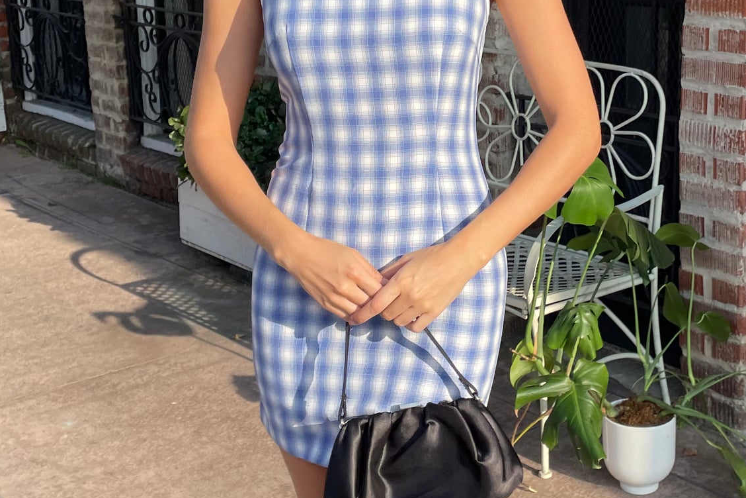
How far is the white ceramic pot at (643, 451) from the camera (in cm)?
330.3
